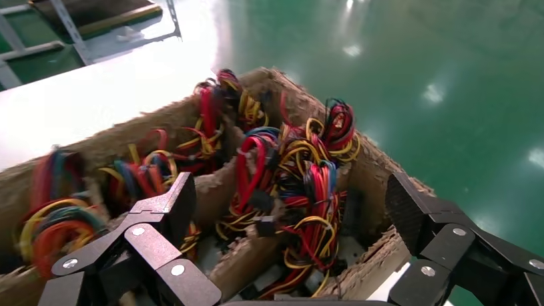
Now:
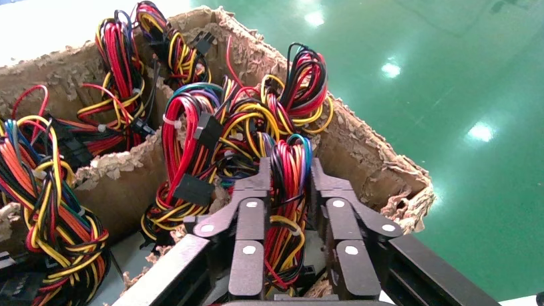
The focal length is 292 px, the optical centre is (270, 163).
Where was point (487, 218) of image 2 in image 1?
out of view
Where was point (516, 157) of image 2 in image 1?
out of view
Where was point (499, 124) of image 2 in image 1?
out of view
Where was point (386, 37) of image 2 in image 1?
[427, 65]
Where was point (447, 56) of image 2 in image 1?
[493, 81]
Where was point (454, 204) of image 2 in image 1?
[506, 233]
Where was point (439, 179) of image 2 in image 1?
[488, 206]
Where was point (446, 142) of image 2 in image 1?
[495, 168]
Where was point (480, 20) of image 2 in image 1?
[531, 42]
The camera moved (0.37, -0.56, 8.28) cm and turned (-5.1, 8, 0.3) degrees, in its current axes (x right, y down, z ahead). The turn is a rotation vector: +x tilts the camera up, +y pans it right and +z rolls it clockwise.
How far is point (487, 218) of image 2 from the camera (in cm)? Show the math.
Same point in image 1: out of view, so can't triangulate
Estimated depth ≈ 121.5 cm
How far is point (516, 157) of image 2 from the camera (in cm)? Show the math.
Same point in image 1: out of view, so can't triangulate
Estimated depth ≈ 140.7 cm
